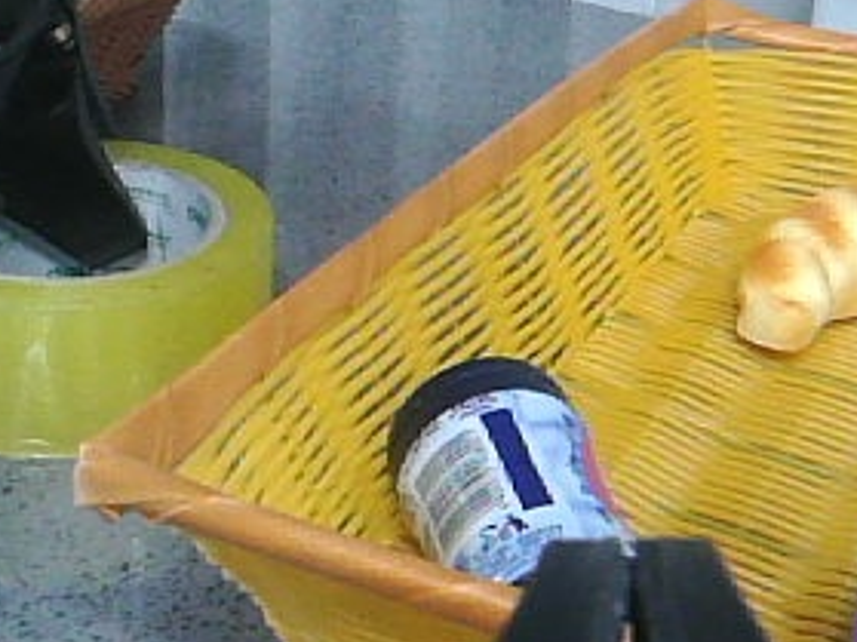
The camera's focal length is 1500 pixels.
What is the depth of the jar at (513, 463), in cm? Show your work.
True size: about 4.2 cm
Edges: (405, 511), (587, 431)
Size in the image = sqrt((587 - 405)^2 + (511 - 431)^2) = 199 px
Depth = focal length * true size / size in the image = 1500 * 4.2 / 199 = 31.7 cm
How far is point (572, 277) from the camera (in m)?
0.42
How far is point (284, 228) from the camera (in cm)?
49.3
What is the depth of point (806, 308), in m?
0.43
